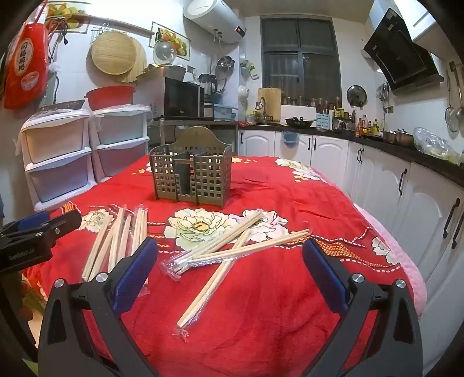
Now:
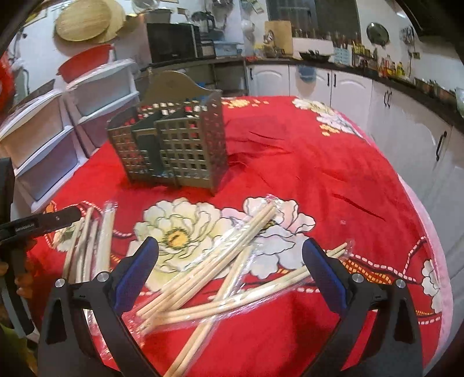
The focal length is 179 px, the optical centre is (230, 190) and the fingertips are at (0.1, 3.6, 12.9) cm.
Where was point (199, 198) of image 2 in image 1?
[213, 209]
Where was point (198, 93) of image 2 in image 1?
[217, 144]
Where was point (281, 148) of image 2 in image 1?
[266, 186]
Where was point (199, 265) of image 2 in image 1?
[217, 237]
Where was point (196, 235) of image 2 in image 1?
[213, 225]
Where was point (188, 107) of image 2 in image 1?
[208, 153]
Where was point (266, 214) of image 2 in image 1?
[257, 216]
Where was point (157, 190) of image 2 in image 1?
[180, 204]
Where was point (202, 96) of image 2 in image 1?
[221, 146]
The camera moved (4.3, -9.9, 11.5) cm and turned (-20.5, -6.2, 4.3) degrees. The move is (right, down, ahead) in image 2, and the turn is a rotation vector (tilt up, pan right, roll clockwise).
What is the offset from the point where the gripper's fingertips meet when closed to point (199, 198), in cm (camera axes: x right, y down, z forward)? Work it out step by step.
Match in image 1: (213, 209)
Lens distortion: small
With the camera's turn undone = (213, 209) rotated by (20.5, 6.2, -4.3) degrees = (231, 144)
Disparity in y = 144 − 198 = -54 px
Pixels from centre = 144 − 190 = -46 px
Depth = (focal length × move down − pixels from centre × move ahead) / disparity = (179 × (-9.9) − (-46) × 11.5) / (-54) = (-1772.1 − (-529)) / (-54) = -1243.1 / (-54) = 23.0 cm
Right of the camera = (x − centre x) × depth / focal length = (199 − 230) × 23.0 / 179 = -4.0 cm
Down from the camera = (y − centre y) × depth / focal length = (198 − 190) × 23.0 / 179 = 1.0 cm
Offset = (right, down, depth) − fingertips = (-4.0, 1.0, 23.0) − (0.1, 3.6, 12.9) = (-4.1, -2.6, 10.1) cm
Between the fingers? no
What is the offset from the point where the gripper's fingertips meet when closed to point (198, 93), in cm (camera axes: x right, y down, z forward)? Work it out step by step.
Match in image 1: (217, 144)
Lens distortion: too large to triangulate
Estimated depth ≈ 22.1 cm
Right of the camera ≈ -4.5 cm
Down from the camera ≈ -13.7 cm
Offset = (right, down, depth) − fingertips = (-4.5, -13.7, 22.1) − (0.1, 3.6, 12.9) = (-4.6, -17.3, 9.2) cm
Between the fingers? no
